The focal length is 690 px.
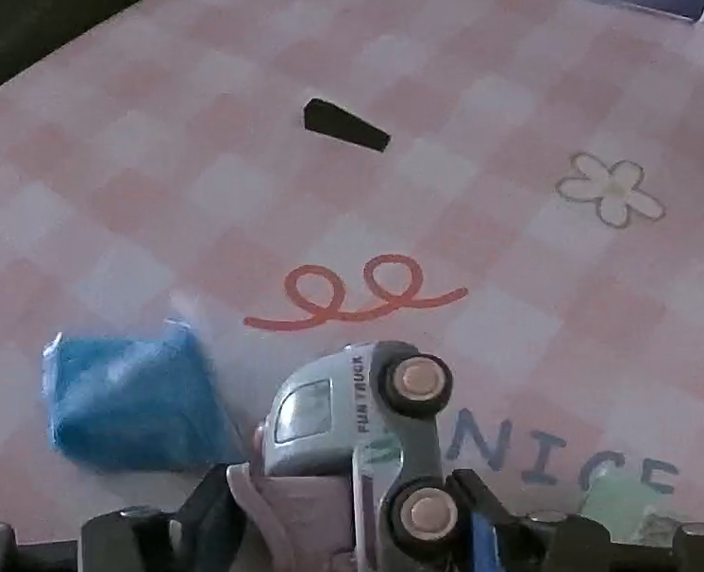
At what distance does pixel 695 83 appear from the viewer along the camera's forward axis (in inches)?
11.19

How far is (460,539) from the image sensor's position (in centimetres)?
11.2

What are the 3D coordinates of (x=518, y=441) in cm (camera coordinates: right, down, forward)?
(4.4, 4.1, 18.0)

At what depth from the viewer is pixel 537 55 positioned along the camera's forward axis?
291 mm

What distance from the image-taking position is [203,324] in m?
0.203

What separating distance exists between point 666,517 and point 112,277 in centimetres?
17.3

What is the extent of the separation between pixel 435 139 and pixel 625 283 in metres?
0.087

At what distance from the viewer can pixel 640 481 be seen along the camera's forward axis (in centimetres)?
17.1

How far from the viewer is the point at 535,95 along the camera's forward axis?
0.272 m

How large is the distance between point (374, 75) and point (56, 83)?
0.138 m

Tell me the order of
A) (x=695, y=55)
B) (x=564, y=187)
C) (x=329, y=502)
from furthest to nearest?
1. (x=695, y=55)
2. (x=564, y=187)
3. (x=329, y=502)

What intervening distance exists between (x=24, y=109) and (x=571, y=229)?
223mm

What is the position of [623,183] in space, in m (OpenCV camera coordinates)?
(0.098, -0.038, 0.241)

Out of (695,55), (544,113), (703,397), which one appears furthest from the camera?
(695,55)

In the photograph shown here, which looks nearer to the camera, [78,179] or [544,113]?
[78,179]

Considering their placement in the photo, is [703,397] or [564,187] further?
[564,187]

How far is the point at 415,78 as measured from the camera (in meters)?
0.277

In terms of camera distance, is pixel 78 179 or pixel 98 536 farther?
pixel 78 179

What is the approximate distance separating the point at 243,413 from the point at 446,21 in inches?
8.29

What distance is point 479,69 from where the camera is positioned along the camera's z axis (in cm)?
28.3

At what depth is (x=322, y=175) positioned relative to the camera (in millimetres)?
241

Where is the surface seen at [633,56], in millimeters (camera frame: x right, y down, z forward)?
(129, -106, 295)

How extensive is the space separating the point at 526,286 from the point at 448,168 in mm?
56
